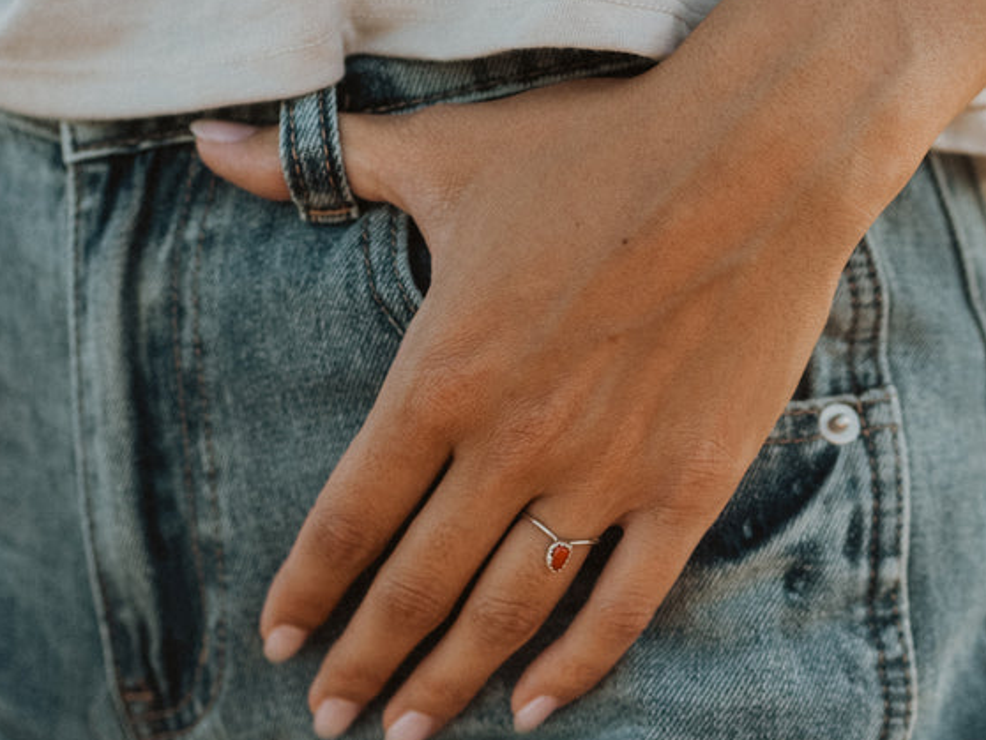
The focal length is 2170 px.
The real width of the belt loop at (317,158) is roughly 1.5 cm.
